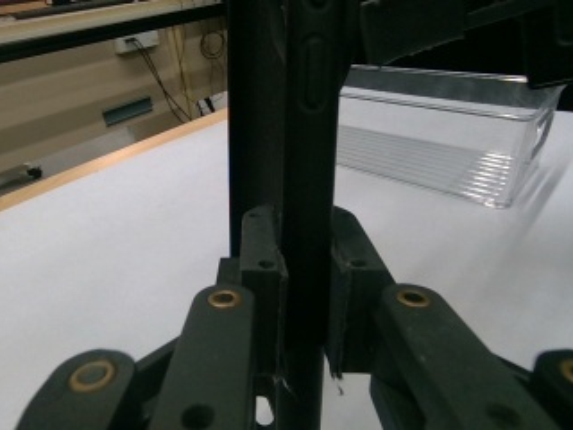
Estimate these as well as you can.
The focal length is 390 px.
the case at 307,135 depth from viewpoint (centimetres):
7.9
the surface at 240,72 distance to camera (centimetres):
12.0
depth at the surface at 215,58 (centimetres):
170.7
